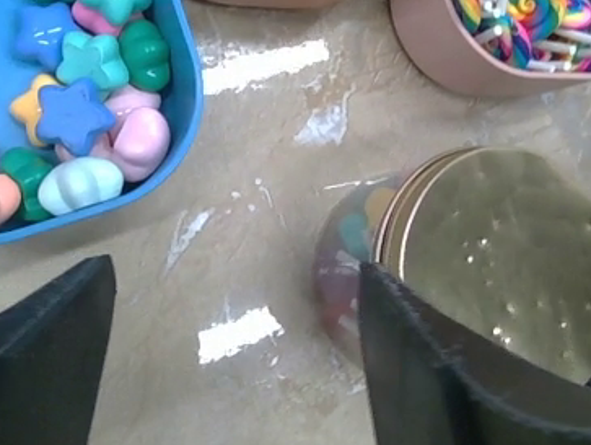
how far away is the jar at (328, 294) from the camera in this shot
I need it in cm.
~22.9cm
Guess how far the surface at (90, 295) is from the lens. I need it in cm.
~13.0cm
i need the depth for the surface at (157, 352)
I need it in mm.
~221mm
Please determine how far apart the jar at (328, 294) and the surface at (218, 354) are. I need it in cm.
~4.4cm
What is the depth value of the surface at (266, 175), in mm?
~238mm
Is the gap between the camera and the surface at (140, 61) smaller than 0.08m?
No
